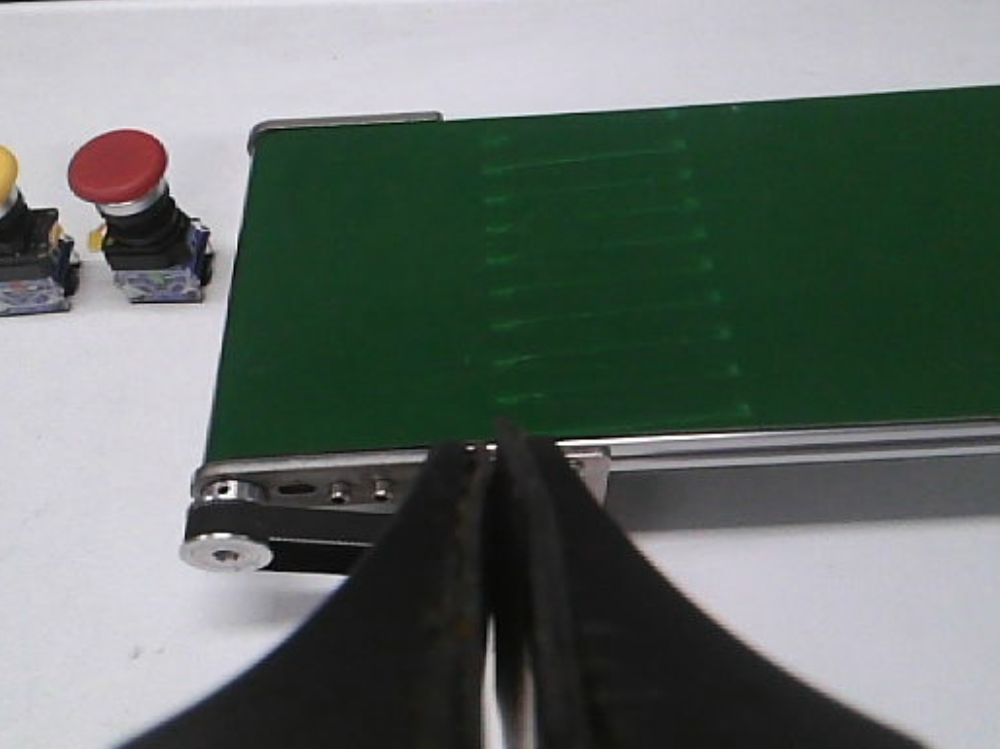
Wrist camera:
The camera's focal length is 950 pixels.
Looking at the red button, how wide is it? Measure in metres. Approximately 0.038 meters
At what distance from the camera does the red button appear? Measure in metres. Approximately 0.375 meters
